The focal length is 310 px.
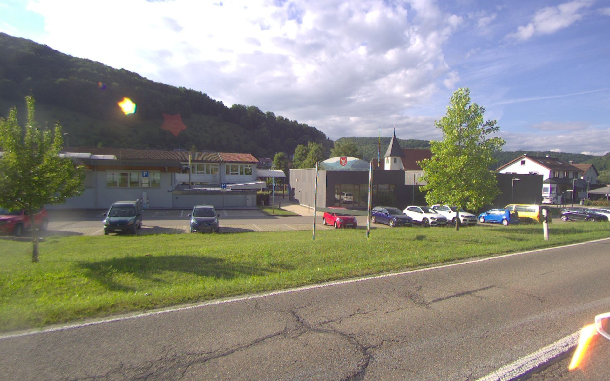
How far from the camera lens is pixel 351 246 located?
1025 centimetres

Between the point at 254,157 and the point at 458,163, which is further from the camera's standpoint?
the point at 254,157

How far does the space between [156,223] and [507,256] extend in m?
21.2

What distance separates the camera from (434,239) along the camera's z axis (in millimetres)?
11695

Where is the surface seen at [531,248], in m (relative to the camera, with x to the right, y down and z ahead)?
(6.27, 1.50, 8.75)

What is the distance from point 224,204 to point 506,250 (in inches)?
1199

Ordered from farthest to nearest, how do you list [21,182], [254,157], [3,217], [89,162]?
1. [254,157]
2. [89,162]
3. [3,217]
4. [21,182]

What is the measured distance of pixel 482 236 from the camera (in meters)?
13.0

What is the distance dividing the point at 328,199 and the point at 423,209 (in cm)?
1181

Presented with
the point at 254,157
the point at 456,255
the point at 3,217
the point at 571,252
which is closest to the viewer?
the point at 456,255

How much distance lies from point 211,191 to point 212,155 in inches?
799

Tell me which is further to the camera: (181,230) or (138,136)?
(138,136)

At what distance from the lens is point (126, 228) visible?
59.2 feet

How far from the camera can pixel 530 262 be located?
22.8ft

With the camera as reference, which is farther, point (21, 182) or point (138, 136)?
point (138, 136)

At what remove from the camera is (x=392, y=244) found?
412 inches

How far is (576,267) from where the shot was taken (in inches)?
256

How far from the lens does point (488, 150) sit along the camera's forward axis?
16.7m

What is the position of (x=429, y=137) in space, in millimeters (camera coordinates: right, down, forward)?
(7542, -3255, 19317)

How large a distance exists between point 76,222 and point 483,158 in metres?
26.4

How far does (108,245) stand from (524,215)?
34028 mm

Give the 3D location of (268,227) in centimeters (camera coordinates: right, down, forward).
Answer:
(-269, 232, 2194)

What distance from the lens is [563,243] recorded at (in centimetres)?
979
